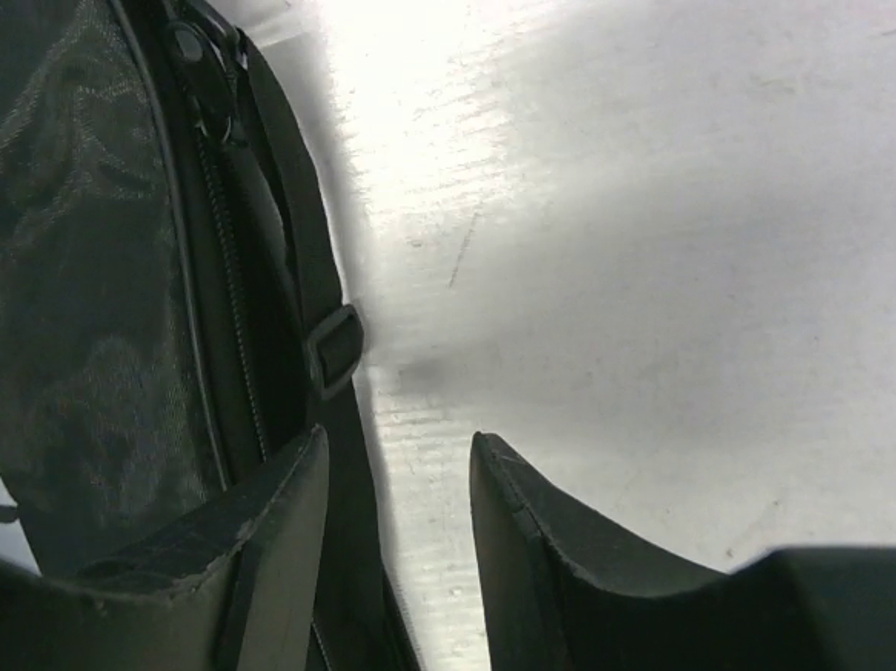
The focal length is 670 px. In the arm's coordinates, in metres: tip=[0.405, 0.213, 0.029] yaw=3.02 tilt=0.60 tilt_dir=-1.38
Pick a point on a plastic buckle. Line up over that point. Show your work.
Plastic buckle: at (326, 386)
Spot straight below the gripper: (415, 408)
Gap right in the picture ≈ -0.018 m
Gap up in the picture ≈ 0.010 m
Picture right, in the arm's axes = (cos(yaw), sin(yaw)) = (cos(3.02), sin(3.02)) = (-0.993, 0.121)
Picture up, in the arm's axes = (-sin(yaw), cos(yaw)) = (-0.121, -0.993)
Move = gap right * picture right + gap up * picture up = -0.018 * (-0.993, 0.121) + 0.010 * (-0.121, -0.993) = (0.017, -0.012) m
New position = tip + move = (0.405, 0.213) + (0.017, -0.012) = (0.422, 0.201) m
Distance to move = sqrt(0.017^2 + (-0.012)^2) = 0.021 m
Lined up before moving (within 0.02 m)? 0.021 >= 0.02, so no
